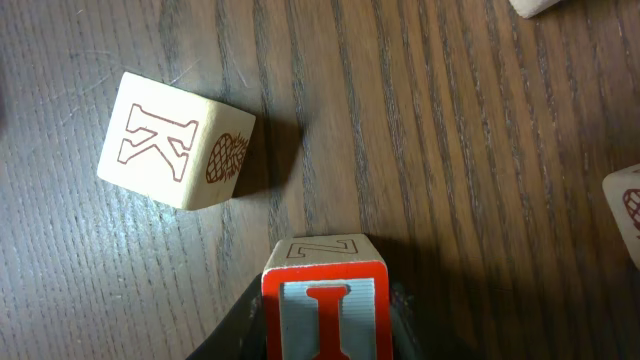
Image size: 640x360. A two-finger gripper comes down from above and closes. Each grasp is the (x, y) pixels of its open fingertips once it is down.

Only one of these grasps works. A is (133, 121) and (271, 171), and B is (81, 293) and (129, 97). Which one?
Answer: A

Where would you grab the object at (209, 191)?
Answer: [[153, 224], [254, 61]]

